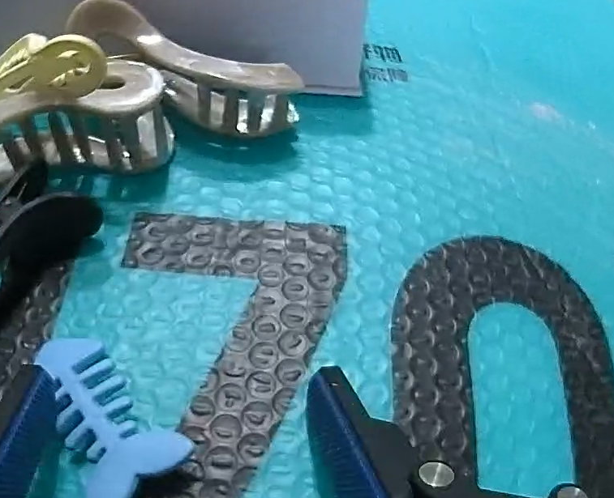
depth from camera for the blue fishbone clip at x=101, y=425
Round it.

11 cm.

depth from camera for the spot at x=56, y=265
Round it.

14 cm.

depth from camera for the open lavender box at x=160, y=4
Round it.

17 cm.

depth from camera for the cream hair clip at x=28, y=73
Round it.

14 cm.

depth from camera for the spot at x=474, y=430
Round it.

13 cm.

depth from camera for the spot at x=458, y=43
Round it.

25 cm.

